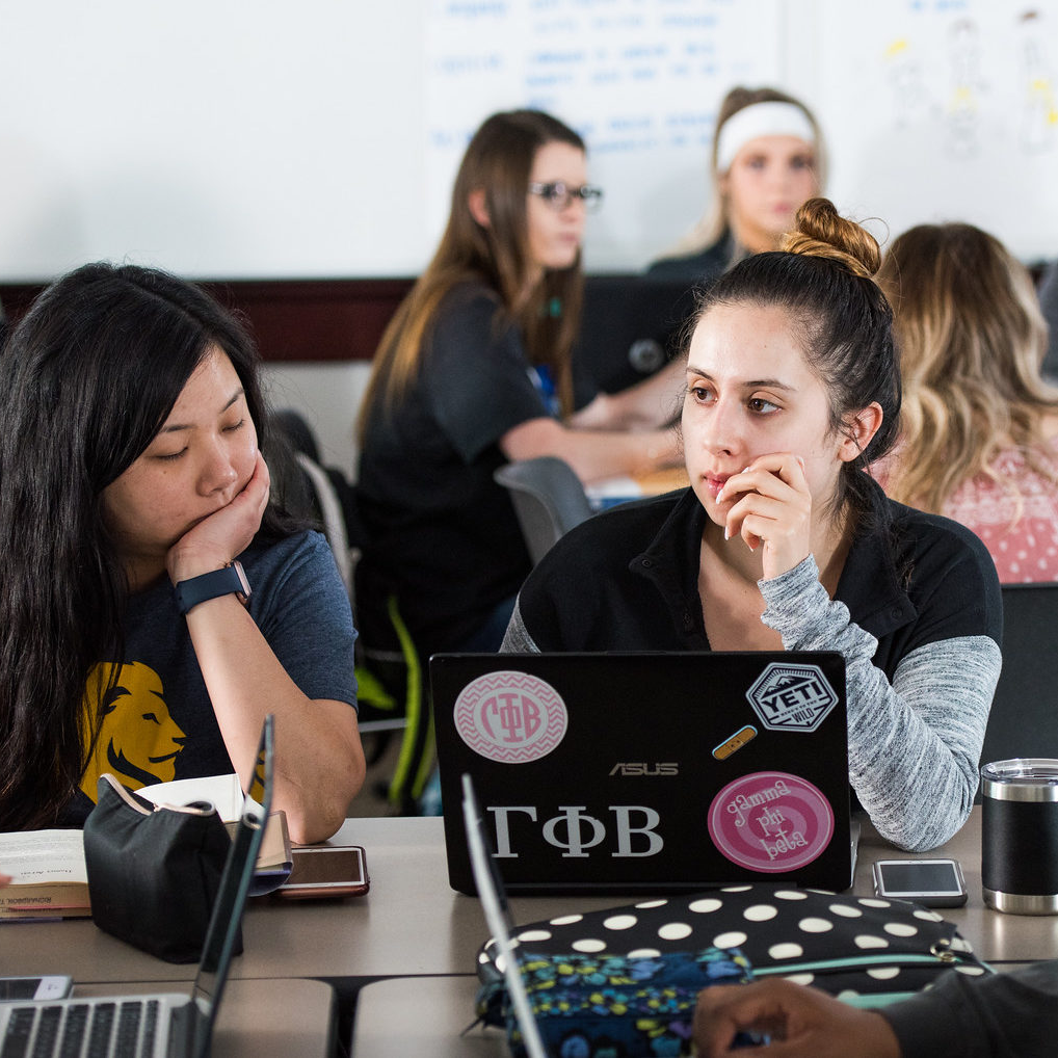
[request] How wide must the gripper open to fit around the black fabric pouch at x=156, y=871?
(1) 8 cm
(2) 5 cm
(3) 26 cm
(4) 14 cm
[reply] 4
[request] Please compute the straight-line distance between the polka dot pouch at x=731, y=952 and the black fabric pouch at x=156, y=871.
(1) 42 cm
(2) 83 cm
[reply] 1
[request] What distance separates the black tumbler from the camera?
(1) 441 cm
(2) 688 cm
(3) 282 cm
(4) 181 cm
[reply] 4
[request] Give me the range from the camera to the black fabric pouch at x=156, y=871.
(1) 476 cm
(2) 287 cm
(3) 787 cm
(4) 174 cm
[reply] 4
[request] What's the end-to-end length of the polka dot pouch at x=731, y=952?
(1) 19 cm
(2) 10 cm
(3) 34 cm
(4) 6 cm
[reply] 3
